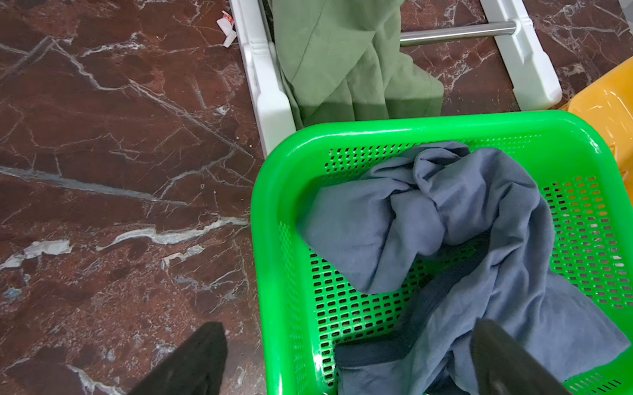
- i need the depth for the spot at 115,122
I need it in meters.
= 0.30
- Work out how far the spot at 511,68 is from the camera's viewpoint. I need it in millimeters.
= 381
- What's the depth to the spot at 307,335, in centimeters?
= 29
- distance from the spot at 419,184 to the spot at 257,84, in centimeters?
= 18
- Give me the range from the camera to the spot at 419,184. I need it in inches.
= 9
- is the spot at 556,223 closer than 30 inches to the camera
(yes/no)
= Yes
